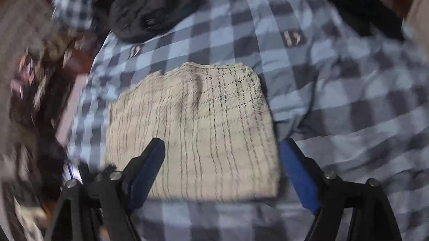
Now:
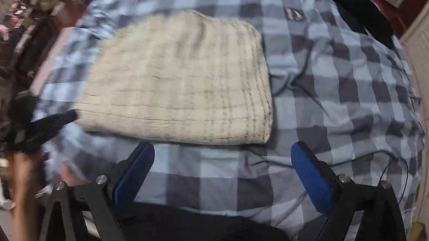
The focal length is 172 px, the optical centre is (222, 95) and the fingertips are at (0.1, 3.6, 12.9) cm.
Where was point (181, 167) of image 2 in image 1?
[201, 220]
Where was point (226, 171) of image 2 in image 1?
[241, 221]
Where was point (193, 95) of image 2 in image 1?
[200, 160]
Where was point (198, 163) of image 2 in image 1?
[215, 216]
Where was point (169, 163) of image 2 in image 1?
[191, 218]
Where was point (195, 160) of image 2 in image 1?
[212, 214]
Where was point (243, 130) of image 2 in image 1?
[251, 188]
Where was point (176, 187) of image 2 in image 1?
[200, 236]
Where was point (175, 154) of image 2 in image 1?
[195, 211]
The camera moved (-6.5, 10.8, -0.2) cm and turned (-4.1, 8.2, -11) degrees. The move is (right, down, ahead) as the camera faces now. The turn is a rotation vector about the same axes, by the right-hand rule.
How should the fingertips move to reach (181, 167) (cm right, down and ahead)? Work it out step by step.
Match in image 1: (201, 220)
Lens distortion: too large to triangulate
Estimated depth ≈ 33.4 cm
Right of the camera ≈ -8.7 cm
Down from the camera ≈ 15.4 cm
Offset = (right, down, depth) - fingertips = (-8.7, 15.4, 33.4) - (0.1, 3.6, 12.9) = (-8.8, 11.8, 20.5) cm
Would the fingertips close on that exact spot? no
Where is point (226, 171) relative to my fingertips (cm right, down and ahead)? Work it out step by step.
Match in image 1: (241, 221)
Lens distortion: too large to triangulate
Estimated depth ≈ 32.9 cm
Right of the camera ≈ 0.9 cm
Down from the camera ≈ 15.7 cm
Offset = (right, down, depth) - fingertips = (0.9, 15.7, 32.9) - (0.1, 3.6, 12.9) = (0.8, 12.1, 20.0) cm
Would the fingertips close on that exact spot? no
